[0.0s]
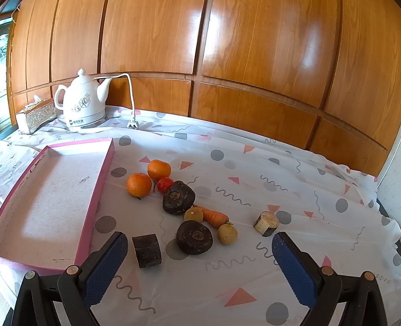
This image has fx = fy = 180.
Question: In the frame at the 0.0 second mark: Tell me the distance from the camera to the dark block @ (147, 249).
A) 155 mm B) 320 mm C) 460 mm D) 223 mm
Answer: A) 155 mm

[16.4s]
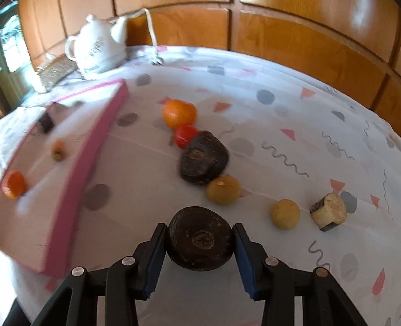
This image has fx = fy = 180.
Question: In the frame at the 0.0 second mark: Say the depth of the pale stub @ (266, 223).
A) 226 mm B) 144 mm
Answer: A) 226 mm

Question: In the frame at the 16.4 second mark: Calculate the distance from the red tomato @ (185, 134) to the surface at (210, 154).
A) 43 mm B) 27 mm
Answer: A) 43 mm

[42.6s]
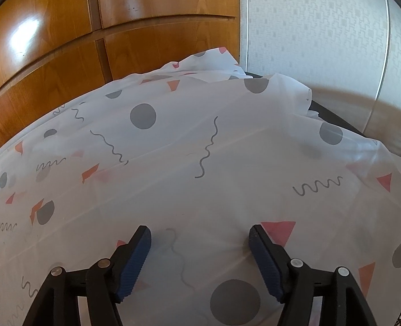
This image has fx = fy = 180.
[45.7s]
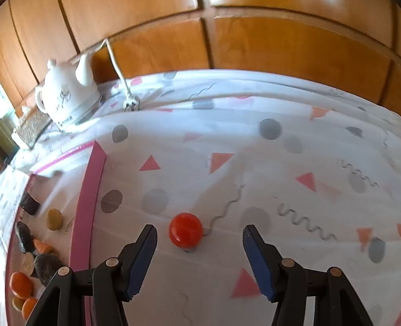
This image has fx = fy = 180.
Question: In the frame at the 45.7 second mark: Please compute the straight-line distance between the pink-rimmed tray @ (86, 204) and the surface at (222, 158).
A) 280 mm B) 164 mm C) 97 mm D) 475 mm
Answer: B) 164 mm

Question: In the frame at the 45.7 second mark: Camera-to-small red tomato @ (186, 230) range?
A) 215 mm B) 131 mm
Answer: B) 131 mm

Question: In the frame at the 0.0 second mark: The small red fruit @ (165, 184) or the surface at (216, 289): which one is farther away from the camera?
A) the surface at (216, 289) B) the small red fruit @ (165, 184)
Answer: B) the small red fruit @ (165, 184)

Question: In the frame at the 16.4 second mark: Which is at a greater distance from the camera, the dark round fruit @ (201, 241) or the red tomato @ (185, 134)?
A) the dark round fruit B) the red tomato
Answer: B) the red tomato

